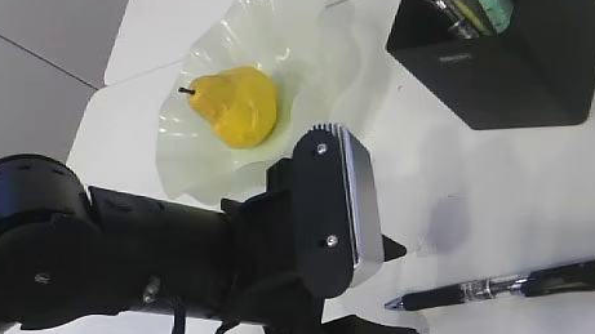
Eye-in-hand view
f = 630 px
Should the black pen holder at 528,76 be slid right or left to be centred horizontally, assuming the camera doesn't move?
left
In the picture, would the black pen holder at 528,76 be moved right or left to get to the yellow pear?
left
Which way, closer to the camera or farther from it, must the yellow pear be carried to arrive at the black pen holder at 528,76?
closer
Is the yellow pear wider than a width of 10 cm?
no
